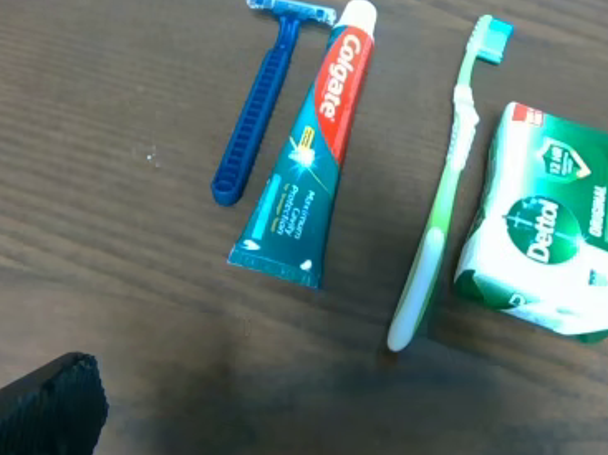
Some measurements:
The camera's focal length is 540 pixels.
<question>Which is closer to your fingertips, the toothpaste tube near <280, 247> or the toothbrush near <491, 35>?</question>
<answer>the toothpaste tube</answer>
<question>quick check: the green soap pack left or right of the tool tip</question>
<answer>right</answer>
<question>how about the blue razor, up or down from the gripper axis in the gripper cam?</question>
<answer>up</answer>
<question>Tell me whether the blue razor is left or right of the end effector.</question>
<answer>left</answer>
